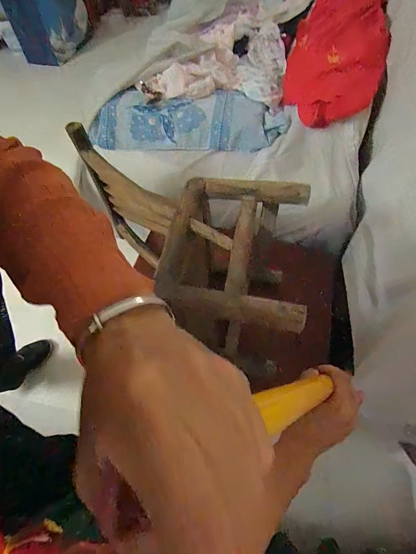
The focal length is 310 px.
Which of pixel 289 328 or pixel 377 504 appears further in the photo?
pixel 377 504

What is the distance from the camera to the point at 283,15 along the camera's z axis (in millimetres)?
1351

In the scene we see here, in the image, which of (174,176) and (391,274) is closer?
(391,274)

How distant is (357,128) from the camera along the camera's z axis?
0.814m

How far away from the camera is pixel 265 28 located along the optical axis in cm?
128.9

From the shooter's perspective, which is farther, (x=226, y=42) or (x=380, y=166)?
(x=226, y=42)

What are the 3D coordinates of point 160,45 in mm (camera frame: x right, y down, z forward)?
(-202, -981, 1176)

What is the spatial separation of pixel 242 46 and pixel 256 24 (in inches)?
4.10

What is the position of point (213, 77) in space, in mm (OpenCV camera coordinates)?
(17, -691, 982)

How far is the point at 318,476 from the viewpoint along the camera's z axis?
3.073 ft

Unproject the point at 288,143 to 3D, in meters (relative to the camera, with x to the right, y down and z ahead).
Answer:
(0.235, -0.394, 0.870)

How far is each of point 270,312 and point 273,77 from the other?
3.924 ft

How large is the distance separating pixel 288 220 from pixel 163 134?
476 millimetres

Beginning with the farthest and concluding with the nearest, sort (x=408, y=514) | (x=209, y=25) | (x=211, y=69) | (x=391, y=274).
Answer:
(x=209, y=25) > (x=211, y=69) > (x=408, y=514) > (x=391, y=274)

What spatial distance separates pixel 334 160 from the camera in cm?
86.7

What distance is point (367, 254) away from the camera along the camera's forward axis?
0.868m

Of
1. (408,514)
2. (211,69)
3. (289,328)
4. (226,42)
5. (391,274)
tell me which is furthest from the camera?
(226,42)

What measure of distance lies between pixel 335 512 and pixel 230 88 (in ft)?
4.136

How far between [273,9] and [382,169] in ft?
3.714

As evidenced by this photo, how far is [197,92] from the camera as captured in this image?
3.046 ft

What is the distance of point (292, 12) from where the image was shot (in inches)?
53.62

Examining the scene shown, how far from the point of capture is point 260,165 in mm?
909

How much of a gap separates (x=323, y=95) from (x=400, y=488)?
102.3 cm
